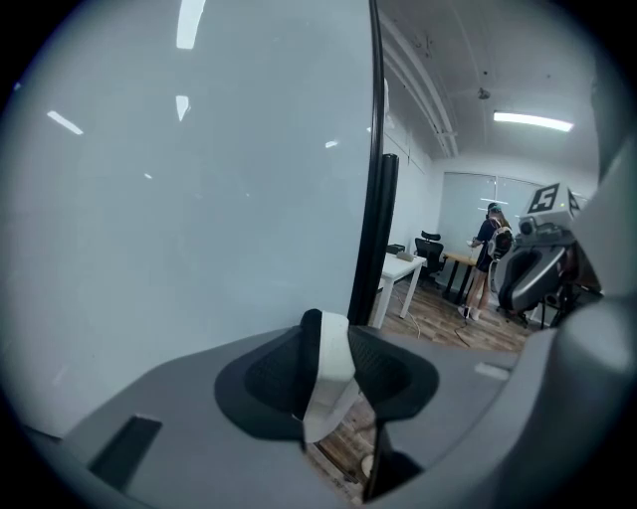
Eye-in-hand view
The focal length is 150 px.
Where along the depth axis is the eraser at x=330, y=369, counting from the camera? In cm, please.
~8.9 centimeters.
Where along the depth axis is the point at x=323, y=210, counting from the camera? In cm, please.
~11.2 centimeters.
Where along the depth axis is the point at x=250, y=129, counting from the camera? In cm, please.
~6.4 centimeters.
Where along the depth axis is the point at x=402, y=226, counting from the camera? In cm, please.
~210.3 centimeters.
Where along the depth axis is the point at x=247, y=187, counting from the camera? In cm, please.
~7.3 centimeters.
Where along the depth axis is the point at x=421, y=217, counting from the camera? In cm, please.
~251.2 centimeters.
